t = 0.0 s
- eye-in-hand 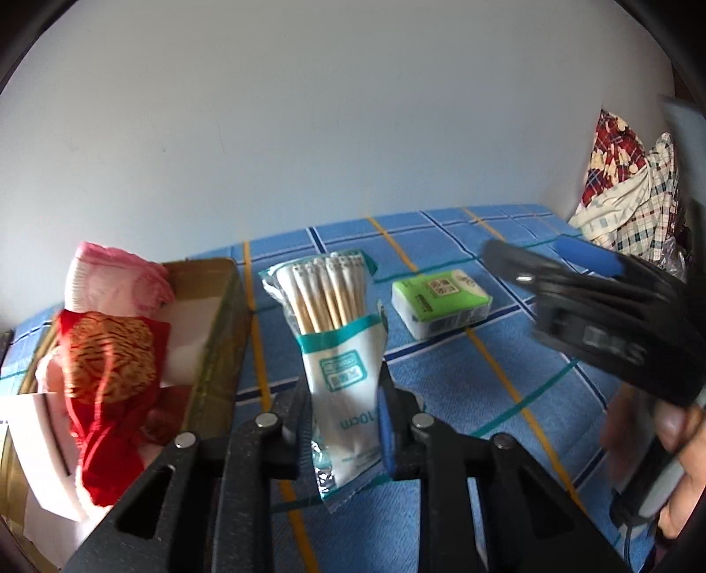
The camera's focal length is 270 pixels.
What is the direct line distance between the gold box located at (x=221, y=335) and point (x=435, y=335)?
about 5.8 in

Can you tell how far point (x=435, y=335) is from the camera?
about 7.5 in

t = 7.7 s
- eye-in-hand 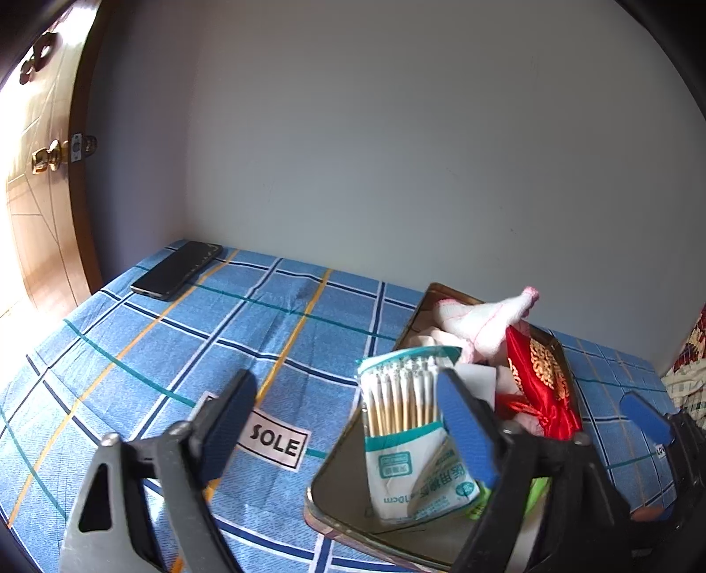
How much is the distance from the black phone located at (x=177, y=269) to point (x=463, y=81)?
about 17.8 in

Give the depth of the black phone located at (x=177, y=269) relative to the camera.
about 12.7 in

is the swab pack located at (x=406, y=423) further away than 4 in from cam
yep

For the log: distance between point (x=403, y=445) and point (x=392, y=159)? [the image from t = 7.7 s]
about 12.2 in

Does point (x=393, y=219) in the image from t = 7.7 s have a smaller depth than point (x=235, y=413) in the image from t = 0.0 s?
nope

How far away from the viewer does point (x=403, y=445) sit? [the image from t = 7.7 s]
about 4.9 in

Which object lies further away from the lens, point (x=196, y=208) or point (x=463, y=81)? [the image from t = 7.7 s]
point (x=196, y=208)

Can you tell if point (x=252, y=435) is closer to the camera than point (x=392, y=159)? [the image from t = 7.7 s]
yep

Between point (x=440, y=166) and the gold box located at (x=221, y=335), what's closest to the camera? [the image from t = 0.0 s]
the gold box located at (x=221, y=335)

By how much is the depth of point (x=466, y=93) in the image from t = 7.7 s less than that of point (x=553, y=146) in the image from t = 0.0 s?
3.6 in

